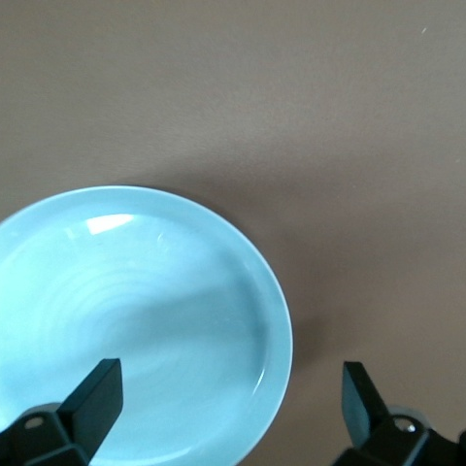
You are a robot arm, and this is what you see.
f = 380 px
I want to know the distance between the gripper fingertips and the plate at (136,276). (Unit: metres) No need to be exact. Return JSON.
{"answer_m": 0.09}
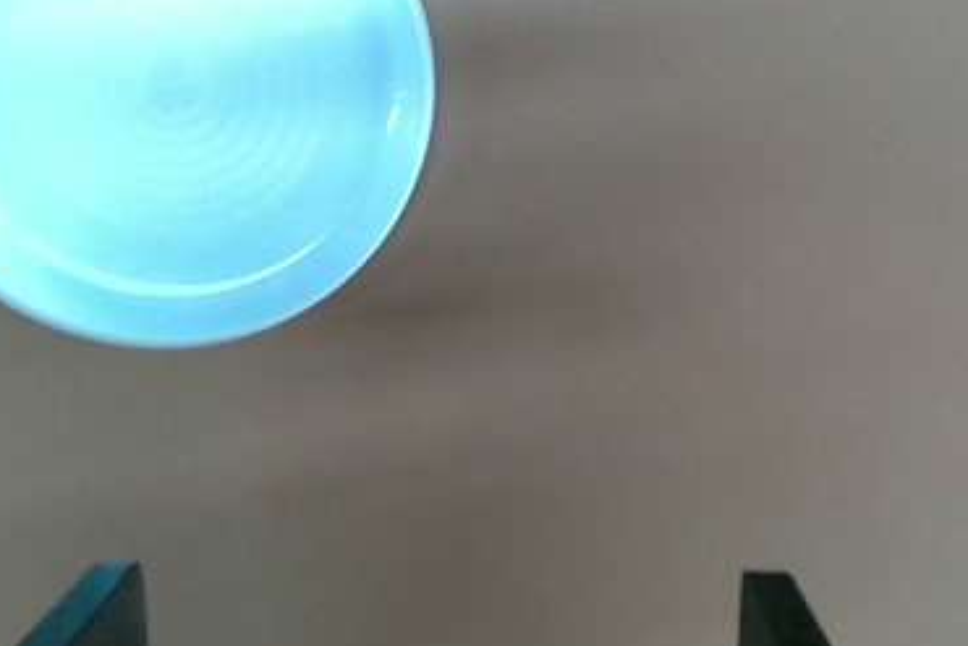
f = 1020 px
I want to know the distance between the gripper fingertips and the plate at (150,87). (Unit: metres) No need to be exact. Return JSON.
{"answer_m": 0.26}
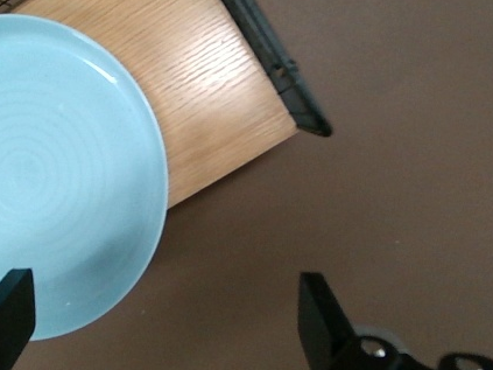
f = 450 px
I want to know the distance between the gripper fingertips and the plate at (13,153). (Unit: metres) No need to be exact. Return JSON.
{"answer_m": 0.15}
